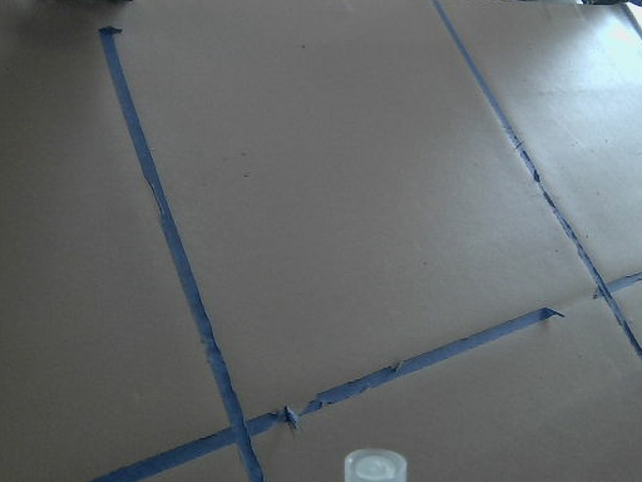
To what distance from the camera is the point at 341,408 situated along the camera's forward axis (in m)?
0.410

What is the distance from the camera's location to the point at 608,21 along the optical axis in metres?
0.875

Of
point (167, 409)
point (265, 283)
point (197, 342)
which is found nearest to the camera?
point (167, 409)

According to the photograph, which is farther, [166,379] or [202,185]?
[202,185]

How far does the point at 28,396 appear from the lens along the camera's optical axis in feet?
1.117

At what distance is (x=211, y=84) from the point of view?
50.6 centimetres

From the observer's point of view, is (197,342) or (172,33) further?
(172,33)

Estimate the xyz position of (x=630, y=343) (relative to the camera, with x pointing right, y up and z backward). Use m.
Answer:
(0.297, -0.098, -0.555)

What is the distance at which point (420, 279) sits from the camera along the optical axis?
1.616 feet

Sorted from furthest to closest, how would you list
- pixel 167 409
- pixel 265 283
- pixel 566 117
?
pixel 566 117 > pixel 265 283 > pixel 167 409

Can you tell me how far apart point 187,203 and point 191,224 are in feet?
0.057

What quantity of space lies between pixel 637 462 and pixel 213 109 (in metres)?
0.466

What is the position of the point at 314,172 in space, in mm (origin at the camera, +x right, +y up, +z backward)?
(-6, 59, -504)

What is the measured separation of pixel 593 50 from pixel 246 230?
2.053ft

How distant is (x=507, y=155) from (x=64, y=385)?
47.8cm

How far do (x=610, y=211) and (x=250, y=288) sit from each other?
43.8cm

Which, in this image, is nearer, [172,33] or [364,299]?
[364,299]

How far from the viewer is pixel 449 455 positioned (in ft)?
1.392

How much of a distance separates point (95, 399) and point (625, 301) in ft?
1.630

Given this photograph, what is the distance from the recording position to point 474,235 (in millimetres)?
543

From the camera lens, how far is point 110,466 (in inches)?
13.35

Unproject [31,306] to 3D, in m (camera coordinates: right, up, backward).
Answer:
(-0.178, -0.040, -0.364)

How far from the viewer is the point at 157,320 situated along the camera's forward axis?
390 millimetres
